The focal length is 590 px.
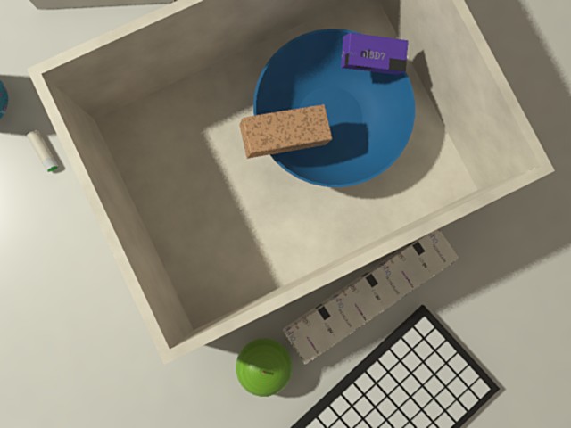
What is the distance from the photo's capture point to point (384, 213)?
711mm

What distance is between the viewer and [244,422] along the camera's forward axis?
0.686 metres

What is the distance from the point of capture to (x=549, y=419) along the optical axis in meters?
0.696

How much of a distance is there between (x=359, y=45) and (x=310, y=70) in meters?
0.088

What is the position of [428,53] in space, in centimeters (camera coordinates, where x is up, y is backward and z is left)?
(18.3, -66.9, -16.2)

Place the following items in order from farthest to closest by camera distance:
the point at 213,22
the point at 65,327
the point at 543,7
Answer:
the point at 543,7 > the point at 65,327 > the point at 213,22

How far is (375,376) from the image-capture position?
0.678 m

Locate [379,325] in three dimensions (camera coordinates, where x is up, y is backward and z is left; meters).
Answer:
(-0.133, -0.701, -0.112)

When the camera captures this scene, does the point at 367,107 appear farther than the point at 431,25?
Yes

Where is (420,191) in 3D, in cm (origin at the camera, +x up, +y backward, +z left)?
(2.8, -71.4, -16.4)

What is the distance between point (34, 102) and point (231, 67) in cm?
24.3

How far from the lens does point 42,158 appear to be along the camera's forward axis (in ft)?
2.281

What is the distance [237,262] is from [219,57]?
0.248m

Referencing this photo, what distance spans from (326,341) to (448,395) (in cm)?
15.8

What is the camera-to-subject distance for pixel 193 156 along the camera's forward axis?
711 millimetres

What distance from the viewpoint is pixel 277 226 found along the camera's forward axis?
70.6 centimetres

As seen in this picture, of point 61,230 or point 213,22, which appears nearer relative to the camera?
point 213,22

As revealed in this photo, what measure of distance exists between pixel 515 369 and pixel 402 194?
0.808ft

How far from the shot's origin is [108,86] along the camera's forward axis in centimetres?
64.0

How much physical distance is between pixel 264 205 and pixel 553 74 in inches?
15.61

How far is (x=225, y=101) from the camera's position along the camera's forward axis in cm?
71.9

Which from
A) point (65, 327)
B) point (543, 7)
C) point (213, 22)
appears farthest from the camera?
point (543, 7)
